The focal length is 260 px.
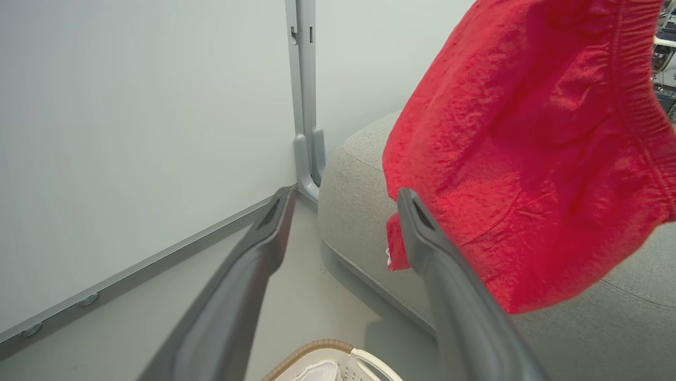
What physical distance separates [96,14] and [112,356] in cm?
59.5

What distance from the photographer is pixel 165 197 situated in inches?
21.16

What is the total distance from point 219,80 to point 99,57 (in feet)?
0.634

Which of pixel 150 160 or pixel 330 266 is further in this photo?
pixel 330 266

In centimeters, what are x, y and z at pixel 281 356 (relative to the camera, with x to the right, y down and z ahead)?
(-10.8, 33.2, 48.3)

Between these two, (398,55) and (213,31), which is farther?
(398,55)

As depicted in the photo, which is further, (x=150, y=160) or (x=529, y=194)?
(x=150, y=160)

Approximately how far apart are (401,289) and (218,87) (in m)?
0.526

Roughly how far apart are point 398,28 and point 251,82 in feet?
1.855

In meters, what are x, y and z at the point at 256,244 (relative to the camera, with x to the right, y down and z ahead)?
(-0.023, 0.017, 0.072)

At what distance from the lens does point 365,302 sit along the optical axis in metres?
0.580

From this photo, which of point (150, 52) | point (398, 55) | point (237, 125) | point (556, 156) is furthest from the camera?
point (398, 55)

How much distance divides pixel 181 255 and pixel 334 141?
0.548 m

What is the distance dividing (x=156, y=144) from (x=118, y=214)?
0.508 ft

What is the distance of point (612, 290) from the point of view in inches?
10.30

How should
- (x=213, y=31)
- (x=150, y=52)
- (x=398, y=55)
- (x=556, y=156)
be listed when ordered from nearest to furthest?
(x=556, y=156), (x=150, y=52), (x=213, y=31), (x=398, y=55)

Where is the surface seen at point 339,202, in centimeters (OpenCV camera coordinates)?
(0.3, 3.8, 47.9)

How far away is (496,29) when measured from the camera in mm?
147

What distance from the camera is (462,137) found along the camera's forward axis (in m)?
0.170

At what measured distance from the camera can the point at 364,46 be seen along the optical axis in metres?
0.775

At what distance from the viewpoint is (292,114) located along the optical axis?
2.269ft

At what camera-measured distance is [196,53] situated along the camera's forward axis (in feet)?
1.538

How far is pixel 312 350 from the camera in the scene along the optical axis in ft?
1.201
